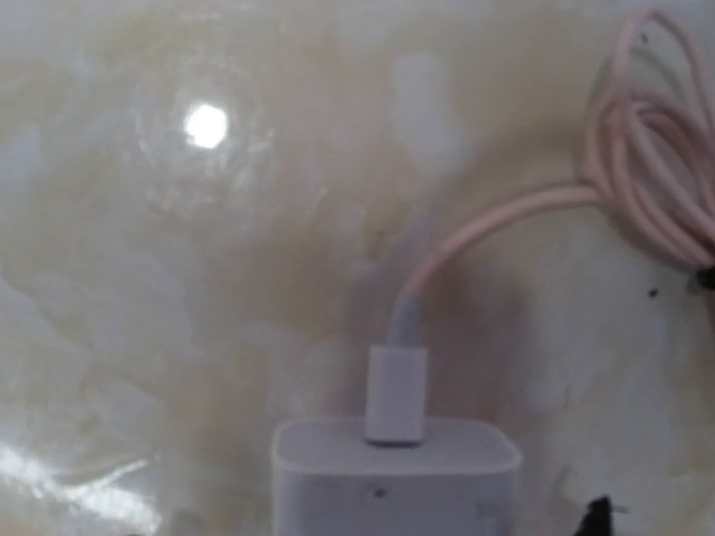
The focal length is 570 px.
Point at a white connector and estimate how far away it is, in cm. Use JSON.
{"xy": [396, 410], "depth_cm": 9.9}
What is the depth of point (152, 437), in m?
0.108
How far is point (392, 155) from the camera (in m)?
0.109
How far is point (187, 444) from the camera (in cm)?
10.8
